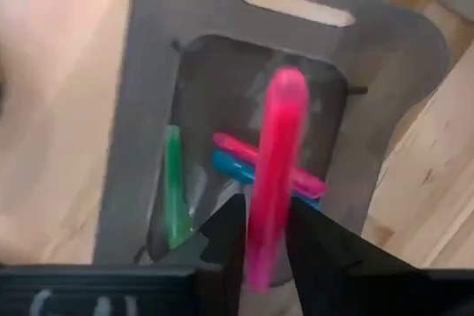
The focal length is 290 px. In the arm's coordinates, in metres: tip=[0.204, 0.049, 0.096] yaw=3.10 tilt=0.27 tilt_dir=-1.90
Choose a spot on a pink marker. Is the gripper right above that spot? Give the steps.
Pink marker: pixel (278, 150)
Spot straight below the gripper: (269, 210)
Error right in the picture ~ -0.002 m
Error up in the picture ~ 0.025 m
Picture right, in the arm's axes = (cos(yaw), sin(yaw)) = (cos(3.10), sin(3.10)) = (-0.999, 0.042)
Picture up, in the arm's axes = (-sin(yaw), cos(yaw)) = (-0.042, -0.999)
Move = error right * picture right + error up * picture up = -0.002 * (-0.999, 0.042) + 0.025 * (-0.042, -0.999) = (0.001, -0.025) m
Goal = tip + move = (0.204, 0.049) + (0.001, -0.025) = (0.205, 0.024) m
Length of the move = sqrt(0.001**2 + (-0.025)**2) = 0.025 m
Lined up (within 0.02 m)? 0.025 >= 0.02, so no
